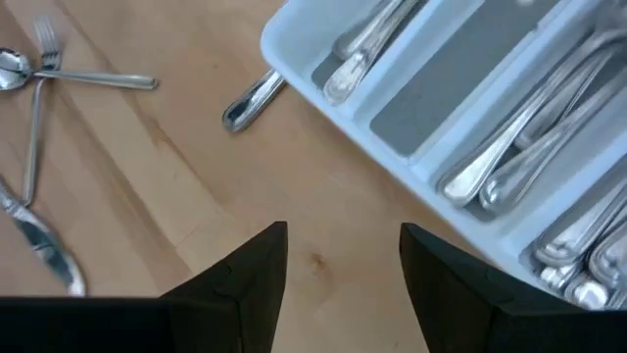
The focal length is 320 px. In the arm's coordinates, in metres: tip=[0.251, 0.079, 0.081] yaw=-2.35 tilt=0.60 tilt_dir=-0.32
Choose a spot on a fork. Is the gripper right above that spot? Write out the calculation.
Fork: pixel (51, 54)
Spot straight below the gripper: (375, 233)
Offset right in the image ≈ -0.298 m
Offset up in the image ≈ 0.165 m
Image right, in the arm's axes = (cos(yaw), sin(yaw)) = (cos(-2.35), sin(-2.35)) = (-0.703, -0.711)
Image up, in the arm's axes = (-sin(yaw), cos(yaw)) = (0.711, -0.703)
Move = offset right · image right + offset up · image up = -0.298 · (-0.703, -0.711) + 0.165 · (0.711, -0.703) = (0.327, 0.096) m
New position = tip + move = (0.251, 0.079) + (0.327, 0.096) = (0.578, 0.175) m
Length of the move = √(0.327² + 0.096²) = 0.341 m
Lined up (within 0.02 m)? 0.341 ≥ 0.02, so no
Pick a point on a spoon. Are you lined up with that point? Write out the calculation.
Spoon: pixel (16, 70)
Spot straight below the gripper: (375, 233)
Offset right in the image ≈ -0.324 m
Offset up in the image ≈ 0.148 m
Image right, in the arm's axes = (cos(yaw), sin(yaw)) = (cos(-2.35), sin(-2.35)) = (-0.703, -0.711)
Image up, in the arm's axes = (-sin(yaw), cos(yaw)) = (0.711, -0.703)
Move = offset right · image right + offset up · image up = -0.324 · (-0.703, -0.711) + 0.148 · (0.711, -0.703) = (0.333, 0.126) m
New position = tip + move = (0.251, 0.079) + (0.333, 0.126) = (0.584, 0.205) m
Length of the move = √(0.333² + 0.126²) = 0.356 m
Lined up (within 0.02 m)? 0.356 ≥ 0.02, so no
